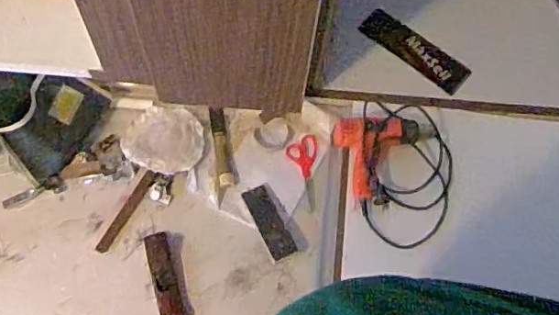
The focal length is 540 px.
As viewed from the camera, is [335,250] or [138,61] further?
[335,250]

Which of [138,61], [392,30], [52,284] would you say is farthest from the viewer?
[52,284]

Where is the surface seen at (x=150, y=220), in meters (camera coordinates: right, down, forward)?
(-0.279, 0.137, 1.159)

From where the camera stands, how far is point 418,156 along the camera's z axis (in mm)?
1209

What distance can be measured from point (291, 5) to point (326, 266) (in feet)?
2.518

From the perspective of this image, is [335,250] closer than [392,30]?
No

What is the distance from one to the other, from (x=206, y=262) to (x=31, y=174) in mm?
427

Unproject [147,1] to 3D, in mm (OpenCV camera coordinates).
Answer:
(-112, -133, 462)

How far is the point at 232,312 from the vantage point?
1.099 m

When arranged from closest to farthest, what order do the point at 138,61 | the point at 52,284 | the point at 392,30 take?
1. the point at 138,61
2. the point at 392,30
3. the point at 52,284

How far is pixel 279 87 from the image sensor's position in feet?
1.845

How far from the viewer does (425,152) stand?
1212 millimetres

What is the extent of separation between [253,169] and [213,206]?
12.5 cm

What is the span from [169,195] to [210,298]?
0.245 meters

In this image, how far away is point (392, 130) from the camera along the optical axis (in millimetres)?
1210

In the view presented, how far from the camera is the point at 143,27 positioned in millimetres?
495

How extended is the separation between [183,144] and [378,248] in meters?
0.486

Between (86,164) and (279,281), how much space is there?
1.645ft

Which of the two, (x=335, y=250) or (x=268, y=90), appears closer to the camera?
(x=268, y=90)

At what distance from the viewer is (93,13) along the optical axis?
508 millimetres

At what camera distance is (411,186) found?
1.188m

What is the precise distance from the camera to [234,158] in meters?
1.229

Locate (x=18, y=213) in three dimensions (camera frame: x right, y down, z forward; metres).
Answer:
(-0.560, 0.120, 1.147)
